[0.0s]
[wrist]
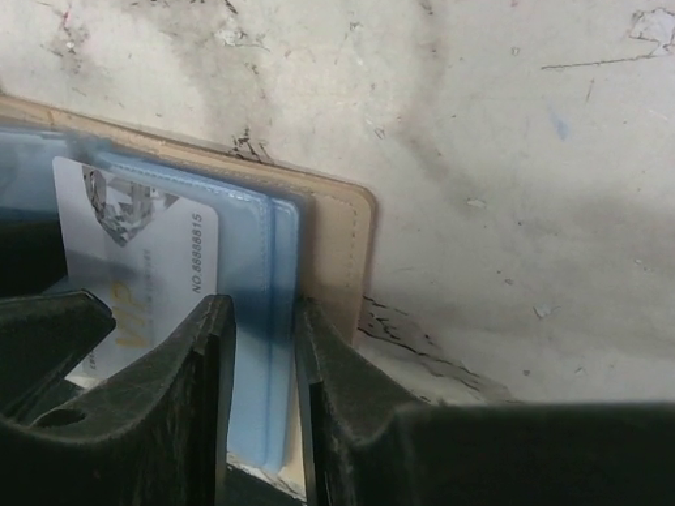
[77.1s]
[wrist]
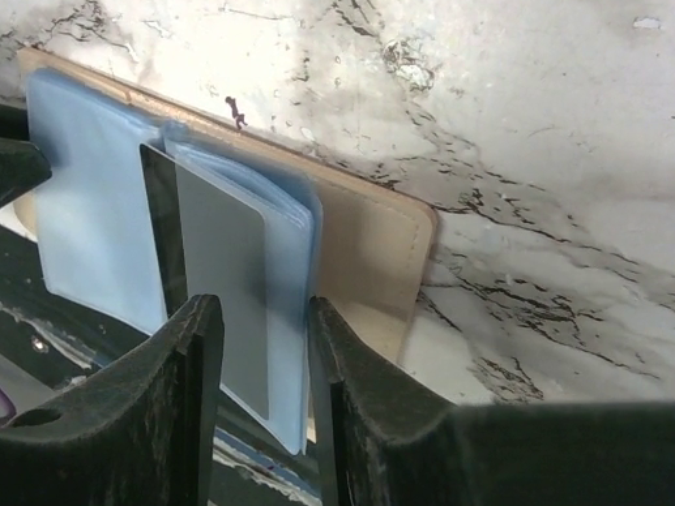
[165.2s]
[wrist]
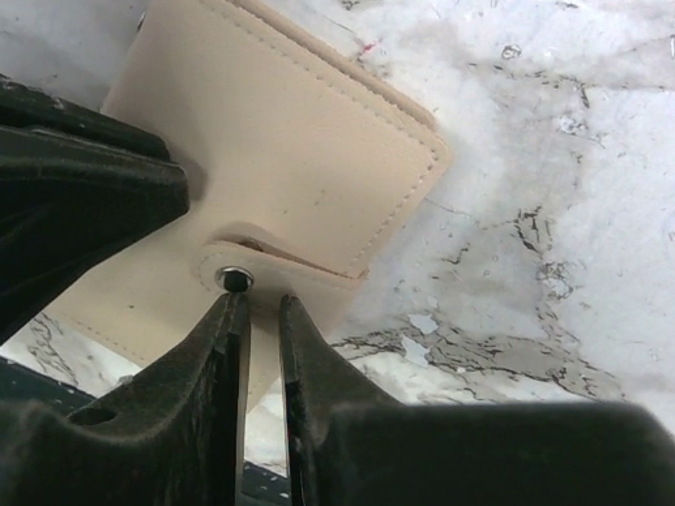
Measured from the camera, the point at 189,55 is 125 mm away.
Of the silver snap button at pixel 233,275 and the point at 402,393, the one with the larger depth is the point at 402,393.
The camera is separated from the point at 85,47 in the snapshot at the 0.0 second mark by 144 mm.
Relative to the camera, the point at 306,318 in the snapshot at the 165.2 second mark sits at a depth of 124 mm.
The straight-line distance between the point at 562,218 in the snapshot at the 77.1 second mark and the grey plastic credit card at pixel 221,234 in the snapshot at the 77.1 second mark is 88 mm.
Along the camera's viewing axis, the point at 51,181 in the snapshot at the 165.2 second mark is 97 mm out.
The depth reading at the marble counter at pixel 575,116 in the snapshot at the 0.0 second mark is 107 mm.
